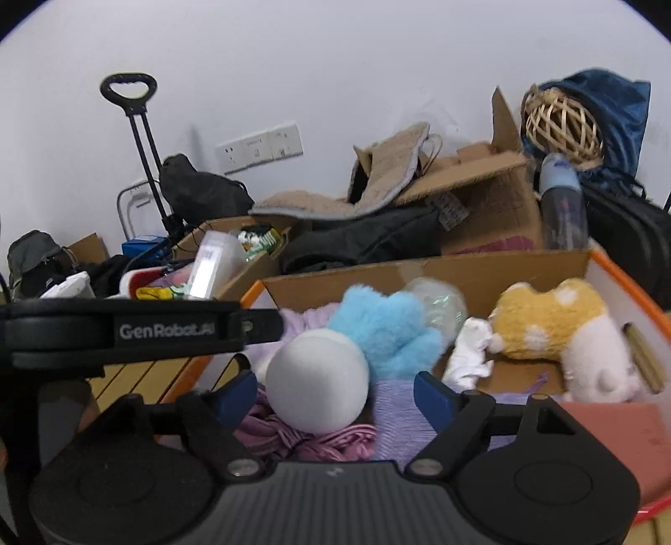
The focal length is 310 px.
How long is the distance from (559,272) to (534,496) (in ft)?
0.861

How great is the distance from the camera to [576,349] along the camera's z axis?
17.0 centimetres

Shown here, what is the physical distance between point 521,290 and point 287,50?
811 mm

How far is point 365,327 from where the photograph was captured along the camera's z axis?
0.195 m

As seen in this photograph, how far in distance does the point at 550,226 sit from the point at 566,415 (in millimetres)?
390

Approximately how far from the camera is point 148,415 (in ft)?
0.248

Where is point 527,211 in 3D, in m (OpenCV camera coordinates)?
(0.265, -0.128, 0.362)

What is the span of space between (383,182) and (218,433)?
393 millimetres

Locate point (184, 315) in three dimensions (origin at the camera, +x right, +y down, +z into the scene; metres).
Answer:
(-0.048, 0.004, 0.091)

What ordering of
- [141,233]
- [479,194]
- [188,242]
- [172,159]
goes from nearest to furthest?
1. [479,194]
2. [188,242]
3. [172,159]
4. [141,233]

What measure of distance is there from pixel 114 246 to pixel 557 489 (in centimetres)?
143.6

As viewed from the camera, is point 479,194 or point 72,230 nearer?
point 479,194

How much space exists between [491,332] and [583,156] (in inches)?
22.76

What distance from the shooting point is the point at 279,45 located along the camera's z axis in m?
0.604

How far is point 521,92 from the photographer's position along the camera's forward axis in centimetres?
54.3

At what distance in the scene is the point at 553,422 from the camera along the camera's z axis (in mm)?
71

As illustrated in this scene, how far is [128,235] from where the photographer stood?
39.46 inches

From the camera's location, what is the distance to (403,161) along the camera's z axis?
1.383ft

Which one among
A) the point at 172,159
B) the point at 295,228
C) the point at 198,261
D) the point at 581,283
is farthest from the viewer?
the point at 172,159

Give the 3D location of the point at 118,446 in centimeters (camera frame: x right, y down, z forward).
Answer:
(-5.1, 3.4, 5.4)

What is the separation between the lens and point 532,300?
208 mm

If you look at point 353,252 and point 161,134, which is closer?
point 353,252
